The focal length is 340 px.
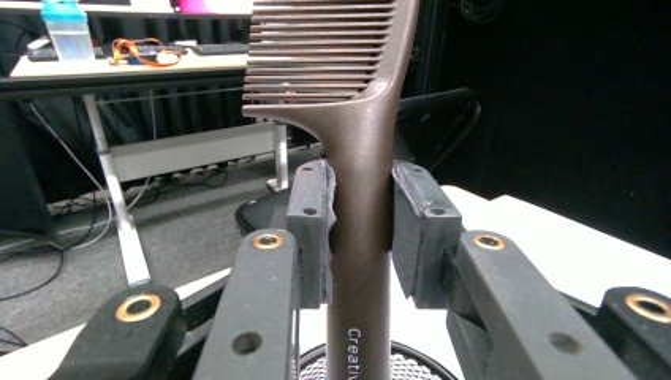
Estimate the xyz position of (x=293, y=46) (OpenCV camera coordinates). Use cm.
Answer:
(-1.3, -4.3, 10.4)

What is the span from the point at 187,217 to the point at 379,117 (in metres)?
1.72

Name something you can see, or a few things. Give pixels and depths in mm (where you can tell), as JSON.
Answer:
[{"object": "black mesh cup", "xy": [412, 368]}, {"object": "brown comb", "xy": [360, 167], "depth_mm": 99}]

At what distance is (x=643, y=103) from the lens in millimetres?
845

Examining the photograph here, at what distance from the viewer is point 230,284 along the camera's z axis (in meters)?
0.06

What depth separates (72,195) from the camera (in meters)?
1.55

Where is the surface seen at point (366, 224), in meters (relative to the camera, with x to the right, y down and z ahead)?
(0.009, 0.010, 0.100)

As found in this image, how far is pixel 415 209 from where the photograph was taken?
0.270ft

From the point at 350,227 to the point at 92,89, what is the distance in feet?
2.89

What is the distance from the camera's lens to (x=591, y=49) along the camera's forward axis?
91.1 cm

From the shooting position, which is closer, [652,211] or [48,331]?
[652,211]

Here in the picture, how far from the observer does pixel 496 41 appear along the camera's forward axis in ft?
3.74

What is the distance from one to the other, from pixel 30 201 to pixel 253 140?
34.57 inches

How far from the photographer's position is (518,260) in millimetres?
68

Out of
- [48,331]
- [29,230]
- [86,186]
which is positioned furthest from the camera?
[86,186]

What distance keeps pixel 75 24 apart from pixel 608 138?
1417mm

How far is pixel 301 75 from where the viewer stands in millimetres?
103

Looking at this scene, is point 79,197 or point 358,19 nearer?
point 358,19
